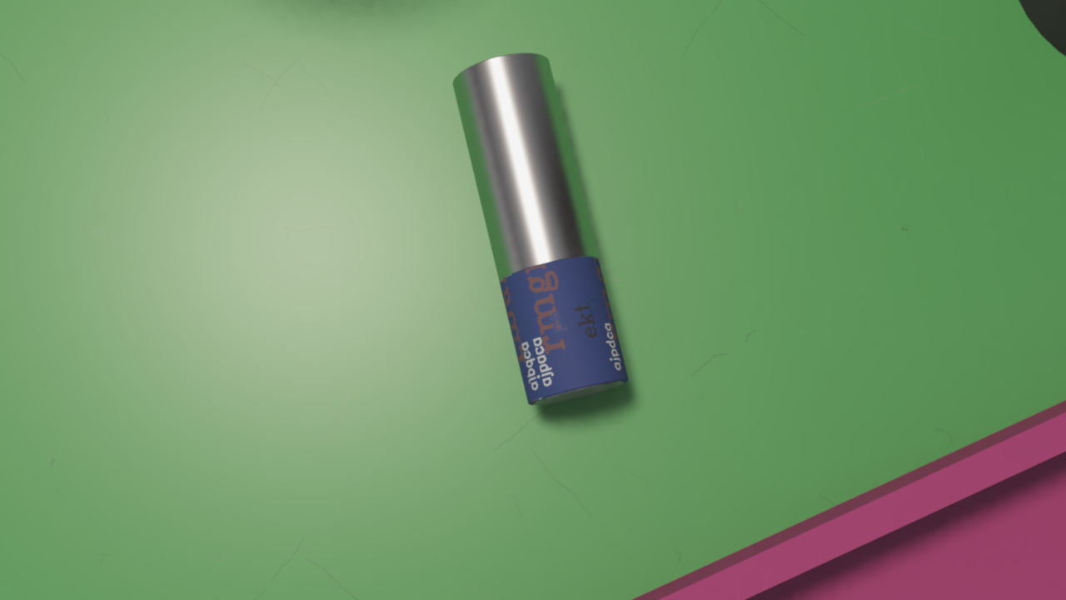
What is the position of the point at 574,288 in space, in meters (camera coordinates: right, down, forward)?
(0.008, -0.002, 0.265)

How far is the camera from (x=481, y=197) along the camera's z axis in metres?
0.275

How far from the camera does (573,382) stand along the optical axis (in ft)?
0.859

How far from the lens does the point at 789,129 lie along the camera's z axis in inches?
11.48

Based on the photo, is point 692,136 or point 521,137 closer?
point 521,137

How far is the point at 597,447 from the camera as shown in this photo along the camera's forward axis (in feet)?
0.920

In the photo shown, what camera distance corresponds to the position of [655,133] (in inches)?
11.47

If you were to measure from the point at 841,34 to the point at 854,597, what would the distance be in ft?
0.398

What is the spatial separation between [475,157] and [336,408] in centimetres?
6.0

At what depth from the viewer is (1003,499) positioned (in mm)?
276

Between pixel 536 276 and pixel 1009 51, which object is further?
pixel 1009 51

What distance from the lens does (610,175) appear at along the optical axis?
29.0 centimetres

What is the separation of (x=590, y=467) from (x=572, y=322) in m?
0.035

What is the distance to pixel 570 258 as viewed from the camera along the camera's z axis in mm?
266

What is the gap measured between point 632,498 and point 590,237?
0.055 m

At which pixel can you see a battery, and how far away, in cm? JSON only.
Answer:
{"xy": [539, 229], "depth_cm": 26.6}

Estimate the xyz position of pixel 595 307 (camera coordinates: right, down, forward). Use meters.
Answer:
(0.013, 0.002, 0.267)
